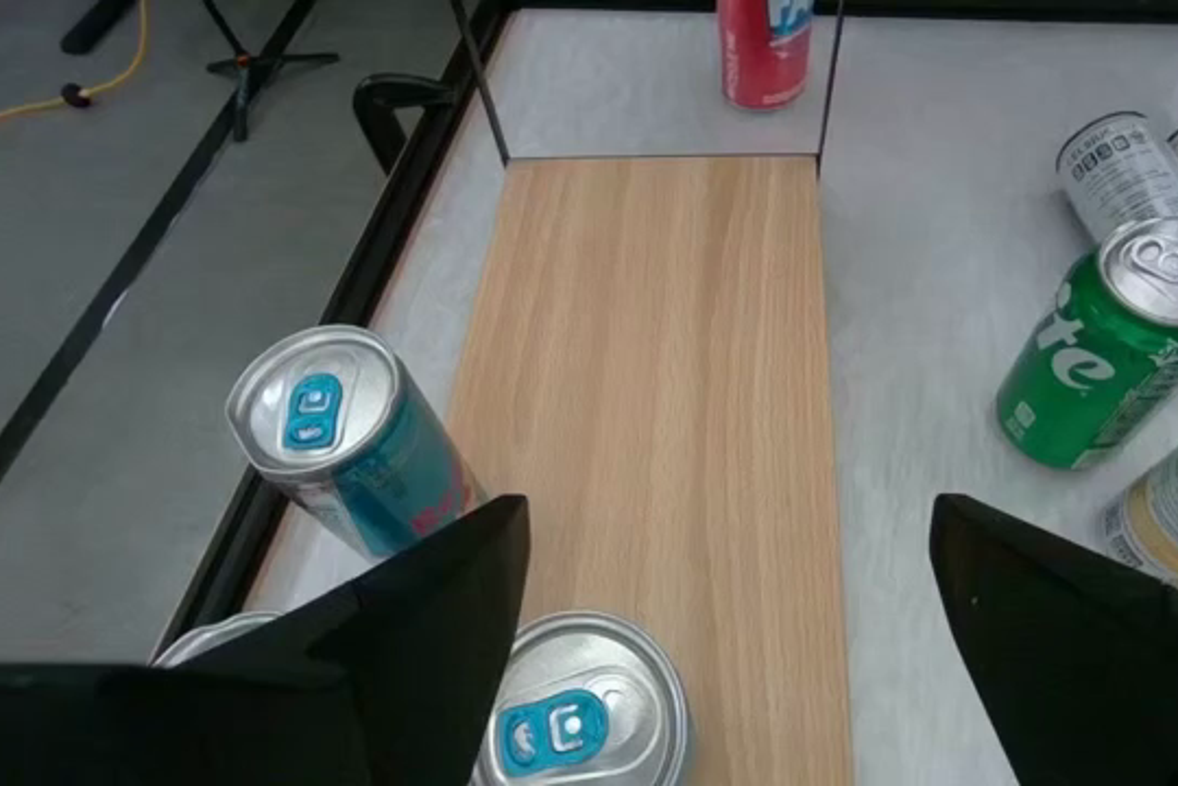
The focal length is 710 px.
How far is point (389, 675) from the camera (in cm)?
6.5
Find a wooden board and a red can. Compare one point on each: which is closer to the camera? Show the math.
Wooden board: pixel (640, 411), depth: about 35.7 cm
Red can: pixel (771, 86), depth: about 49.9 cm
Comparison: 35.7 < 49.9
Closer: wooden board
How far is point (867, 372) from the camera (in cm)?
40.7
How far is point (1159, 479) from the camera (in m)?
0.306
